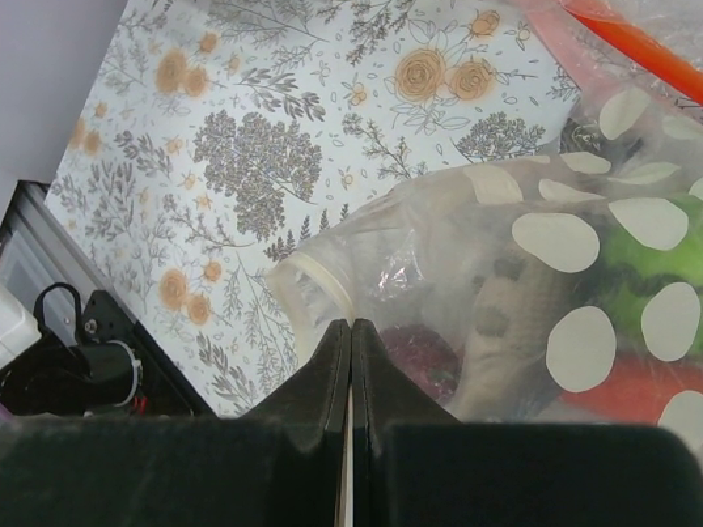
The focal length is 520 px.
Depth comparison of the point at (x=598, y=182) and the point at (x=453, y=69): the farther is the point at (x=453, y=69).
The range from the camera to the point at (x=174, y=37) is 52.1 cm.
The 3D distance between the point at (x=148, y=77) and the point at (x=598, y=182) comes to 47.4 cm.
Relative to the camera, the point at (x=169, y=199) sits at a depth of 51.0 cm.
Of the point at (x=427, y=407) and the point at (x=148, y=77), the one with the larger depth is the point at (x=148, y=77).
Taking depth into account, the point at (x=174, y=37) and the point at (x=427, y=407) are 53.9 cm apart.
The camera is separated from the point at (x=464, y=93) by 35.6 cm.
